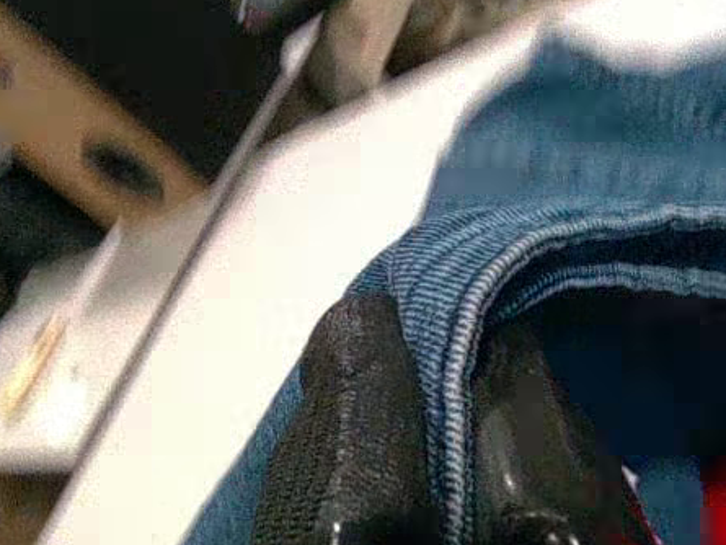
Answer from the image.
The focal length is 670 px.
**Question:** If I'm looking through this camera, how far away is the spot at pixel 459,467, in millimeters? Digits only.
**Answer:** 65

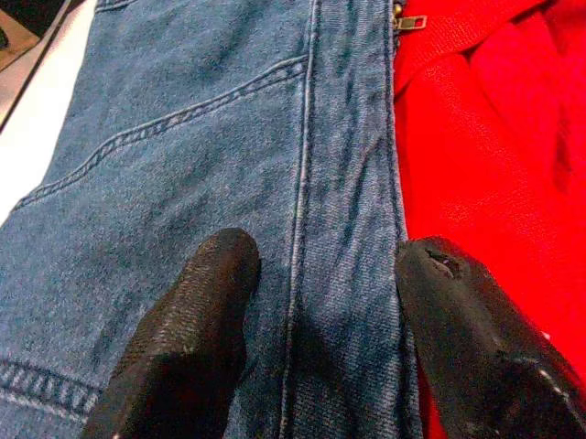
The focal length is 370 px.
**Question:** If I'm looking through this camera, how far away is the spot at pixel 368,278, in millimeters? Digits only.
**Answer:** 102

